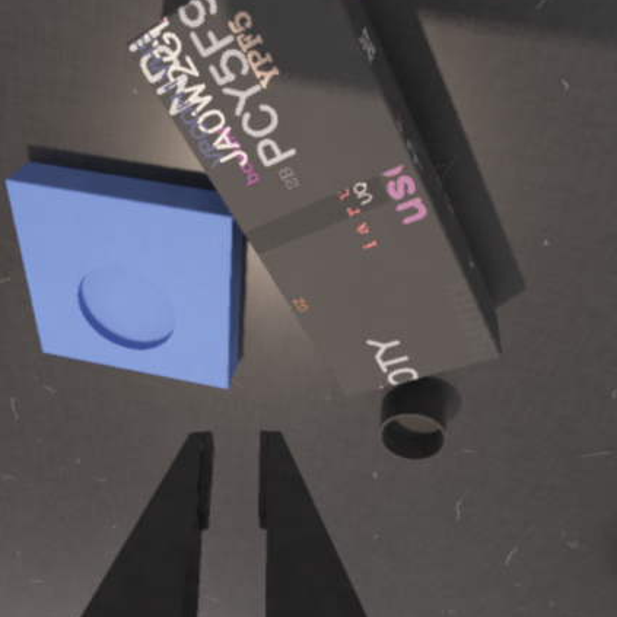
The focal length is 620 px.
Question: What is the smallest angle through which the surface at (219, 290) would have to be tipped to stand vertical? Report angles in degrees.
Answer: 90°

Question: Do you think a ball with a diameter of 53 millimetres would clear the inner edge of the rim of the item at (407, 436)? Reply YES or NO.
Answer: NO

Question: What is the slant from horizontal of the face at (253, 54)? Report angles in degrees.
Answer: 0°

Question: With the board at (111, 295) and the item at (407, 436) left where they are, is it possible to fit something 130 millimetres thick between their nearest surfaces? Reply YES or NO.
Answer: NO

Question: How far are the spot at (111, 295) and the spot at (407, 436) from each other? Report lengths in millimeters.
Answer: 155 millimetres

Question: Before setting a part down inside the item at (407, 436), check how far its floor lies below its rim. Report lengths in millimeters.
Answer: 14 millimetres

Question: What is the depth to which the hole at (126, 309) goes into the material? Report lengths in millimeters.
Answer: 5 millimetres

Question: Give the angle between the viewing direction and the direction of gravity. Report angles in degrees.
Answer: 37°

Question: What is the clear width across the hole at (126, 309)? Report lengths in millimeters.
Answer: 45 millimetres

